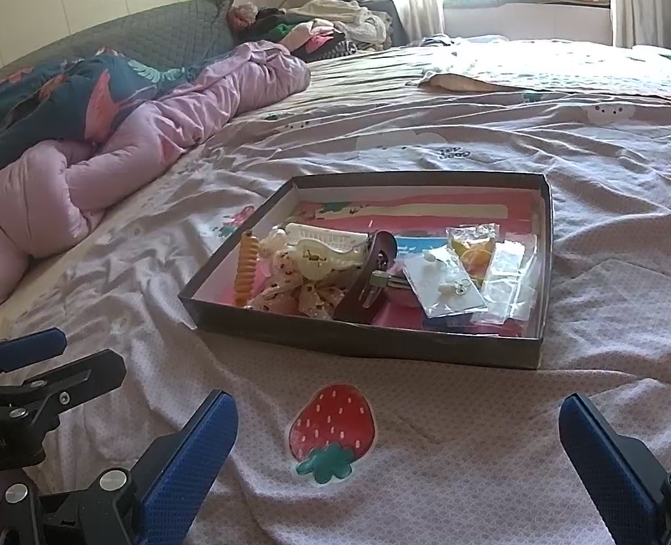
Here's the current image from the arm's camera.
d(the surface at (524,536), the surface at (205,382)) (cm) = 24.5
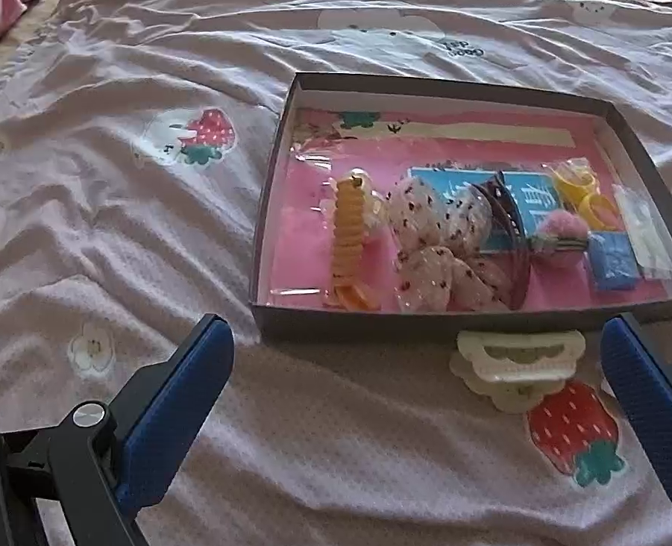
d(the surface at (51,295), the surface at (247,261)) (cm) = 13.6
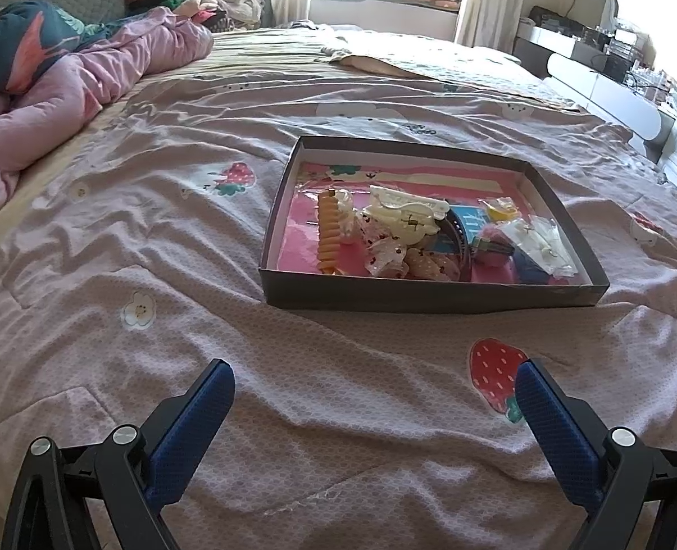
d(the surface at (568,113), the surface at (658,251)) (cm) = 49.9
